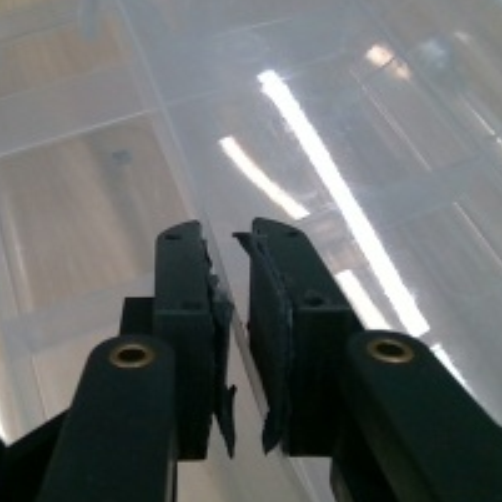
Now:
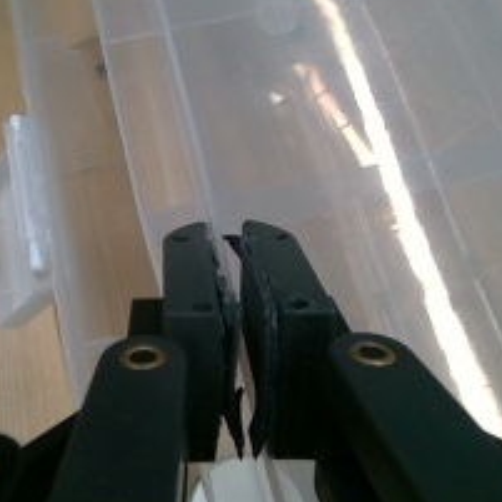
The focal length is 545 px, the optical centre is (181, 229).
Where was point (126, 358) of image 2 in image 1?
on the gripper
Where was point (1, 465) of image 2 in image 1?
on the gripper
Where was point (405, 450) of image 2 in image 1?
on the gripper
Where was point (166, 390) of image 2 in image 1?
on the gripper
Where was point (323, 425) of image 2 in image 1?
on the gripper
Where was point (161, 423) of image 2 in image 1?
on the gripper
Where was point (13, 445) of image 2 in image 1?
on the gripper
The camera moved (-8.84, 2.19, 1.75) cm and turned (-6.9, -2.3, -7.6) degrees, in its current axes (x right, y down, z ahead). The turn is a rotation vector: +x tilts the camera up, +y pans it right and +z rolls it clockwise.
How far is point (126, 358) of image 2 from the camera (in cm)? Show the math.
Same point in image 1: it moves with the camera, so can't triangulate
Depth by eye ~ 7.0 cm
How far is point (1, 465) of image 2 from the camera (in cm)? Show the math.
Same point in image 1: it moves with the camera, so can't triangulate
Depth by eye ~ 5.5 cm
